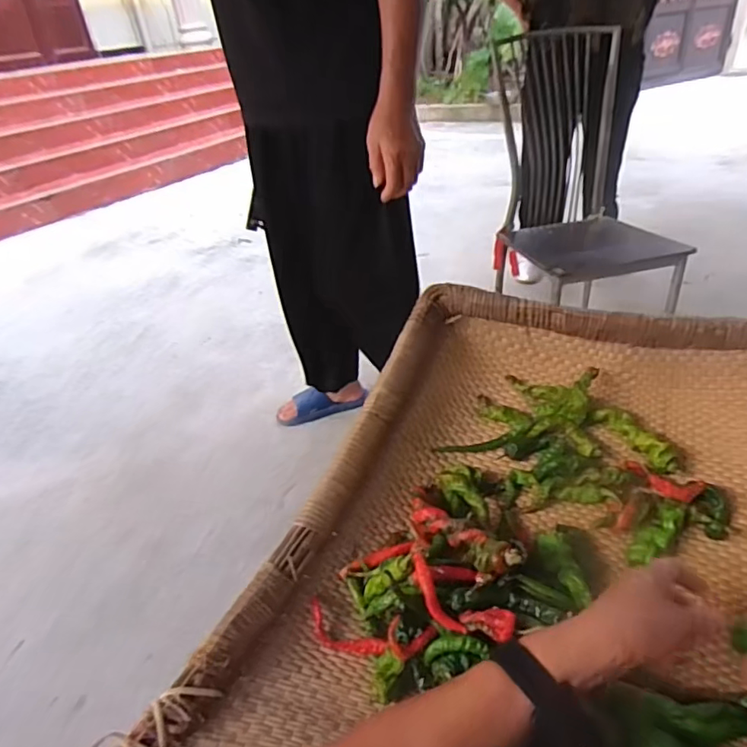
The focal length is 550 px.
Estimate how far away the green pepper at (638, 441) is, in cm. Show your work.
Edge pixels: (600, 407), (679, 469)
Actual size ≈ 12.1 cm
Size in the image = √((679 − 600)² + (469 − 407)²) = 100 px
Depth = focal length × actual size ÷ size in the image = 550 × 12.1 ÷ 100 = 66.5 cm
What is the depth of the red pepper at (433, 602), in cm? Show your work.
Edge pixels: (414, 553), (456, 633)
Actual size ≈ 8.3 cm
Size in the image = √((456 − 414)² + (633 − 553)²) = 90 px
Depth = focal length × actual size ÷ size in the image = 550 × 8.3 ÷ 90 = 50.7 cm
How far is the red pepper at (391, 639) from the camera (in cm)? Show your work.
Edge pixels: (310, 610), (436, 635)
Actual size ≈ 12.2 cm
Size in the image = √((436 − 310)² + (635 − 610)²) = 128 px
Depth = focal length × actual size ÷ size in the image = 550 × 12.2 ÷ 128 = 52.4 cm
